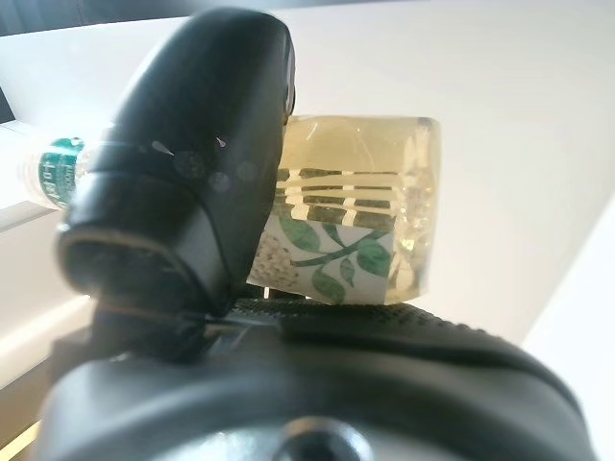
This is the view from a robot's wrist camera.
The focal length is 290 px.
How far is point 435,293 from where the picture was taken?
It's roughly 36.7 centimetres from the lens.
